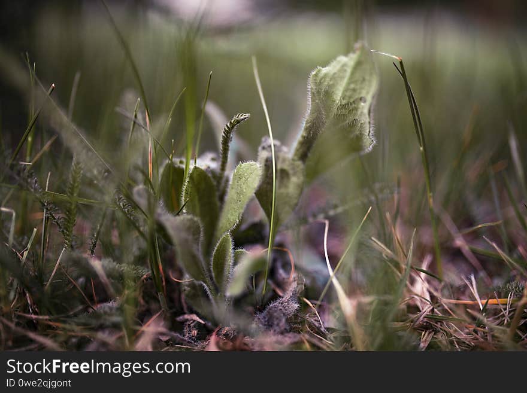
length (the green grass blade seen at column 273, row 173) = 7.9 cm.
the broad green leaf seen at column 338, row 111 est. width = 2.4 cm.
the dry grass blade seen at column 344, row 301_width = 0.4 cm.
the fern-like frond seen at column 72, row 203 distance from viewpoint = 20.0 cm.
